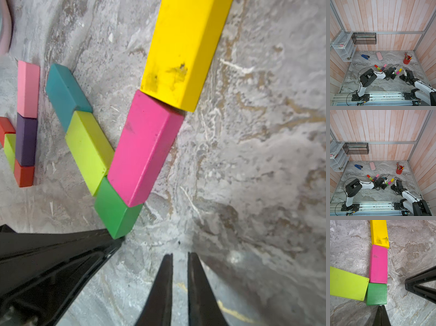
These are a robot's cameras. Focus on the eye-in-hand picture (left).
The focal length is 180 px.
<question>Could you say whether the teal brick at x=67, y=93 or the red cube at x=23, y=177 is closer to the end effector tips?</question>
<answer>teal brick</answer>
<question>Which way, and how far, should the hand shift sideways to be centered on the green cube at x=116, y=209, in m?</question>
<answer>0.045 to the left</answer>
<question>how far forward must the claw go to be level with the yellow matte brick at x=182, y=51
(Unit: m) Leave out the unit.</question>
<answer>0.034</answer>
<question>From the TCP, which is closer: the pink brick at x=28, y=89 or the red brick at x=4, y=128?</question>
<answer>pink brick</answer>
